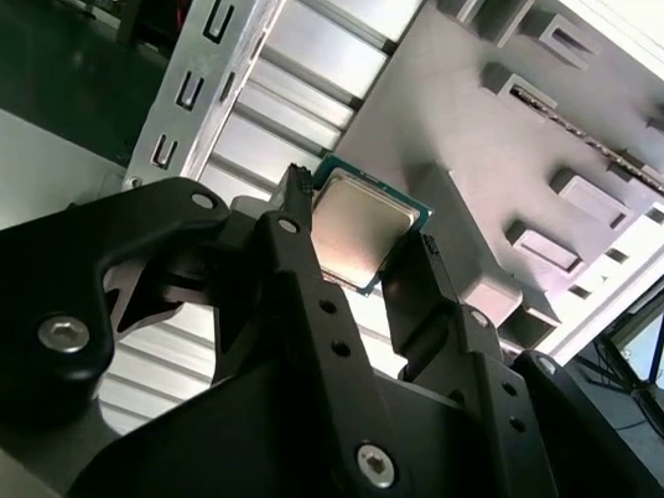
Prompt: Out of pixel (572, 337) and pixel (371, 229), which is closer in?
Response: Pixel (371, 229) is closer to the camera.

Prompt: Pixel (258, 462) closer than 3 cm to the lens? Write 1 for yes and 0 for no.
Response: 0

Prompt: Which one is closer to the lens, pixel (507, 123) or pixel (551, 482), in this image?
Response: Pixel (551, 482), I think.

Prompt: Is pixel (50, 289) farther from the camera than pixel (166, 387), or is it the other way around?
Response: Pixel (166, 387) is further away.

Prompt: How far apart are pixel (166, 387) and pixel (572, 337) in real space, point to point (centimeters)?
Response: They're about 36.7 cm apart.

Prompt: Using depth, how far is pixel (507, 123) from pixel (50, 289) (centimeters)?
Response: Straight line: 30.9 cm.

